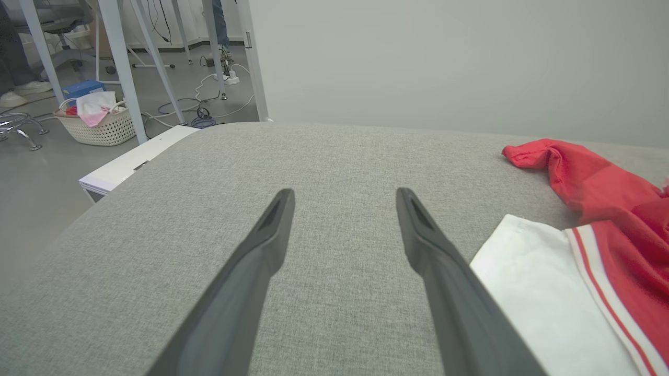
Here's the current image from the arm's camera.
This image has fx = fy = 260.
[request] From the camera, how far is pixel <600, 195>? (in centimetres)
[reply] About 20.1 cm.
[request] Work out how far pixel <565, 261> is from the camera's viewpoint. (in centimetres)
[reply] About 19.2 cm.
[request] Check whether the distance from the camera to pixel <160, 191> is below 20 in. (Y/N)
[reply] Y
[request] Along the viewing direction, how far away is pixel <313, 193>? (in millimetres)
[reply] Roughly 265 mm from the viewpoint.
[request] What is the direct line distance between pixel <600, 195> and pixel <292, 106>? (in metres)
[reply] 0.616 m or so.
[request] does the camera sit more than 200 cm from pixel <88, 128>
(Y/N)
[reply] N
